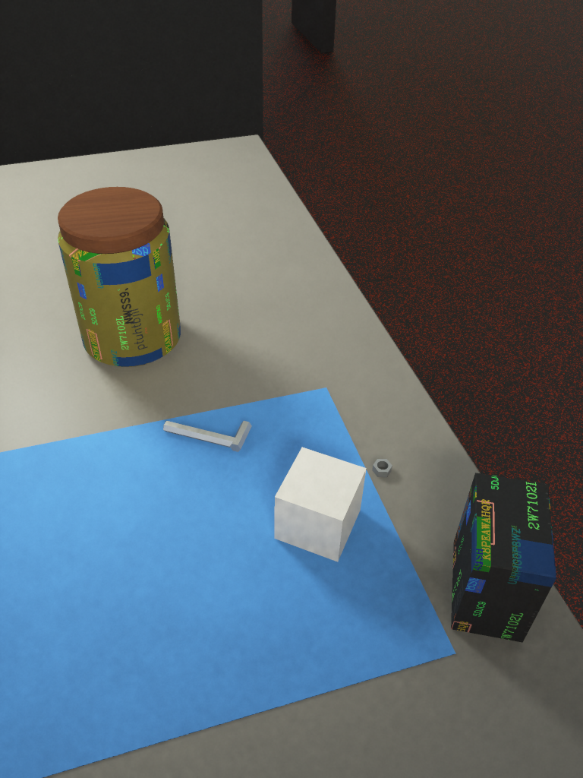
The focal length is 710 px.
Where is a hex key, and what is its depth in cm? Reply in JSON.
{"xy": [211, 435], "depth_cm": 55.4}
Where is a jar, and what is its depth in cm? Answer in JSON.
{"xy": [120, 275], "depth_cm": 54.9}
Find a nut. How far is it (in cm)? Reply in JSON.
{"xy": [383, 464], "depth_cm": 54.4}
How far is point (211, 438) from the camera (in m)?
0.55
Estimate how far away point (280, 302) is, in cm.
69.4
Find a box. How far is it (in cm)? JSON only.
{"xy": [502, 558], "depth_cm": 39.9}
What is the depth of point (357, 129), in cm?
249.9
